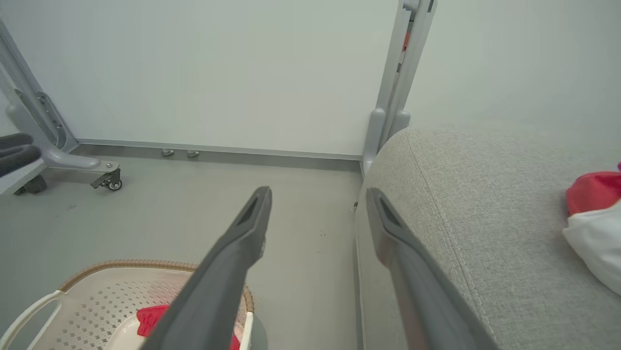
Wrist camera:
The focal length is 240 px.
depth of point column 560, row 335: 0.141 m
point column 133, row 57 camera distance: 0.569 m
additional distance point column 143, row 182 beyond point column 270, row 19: 0.191 m
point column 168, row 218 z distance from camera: 0.609 m
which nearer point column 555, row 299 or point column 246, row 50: point column 555, row 299
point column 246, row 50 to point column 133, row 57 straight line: 0.287 m
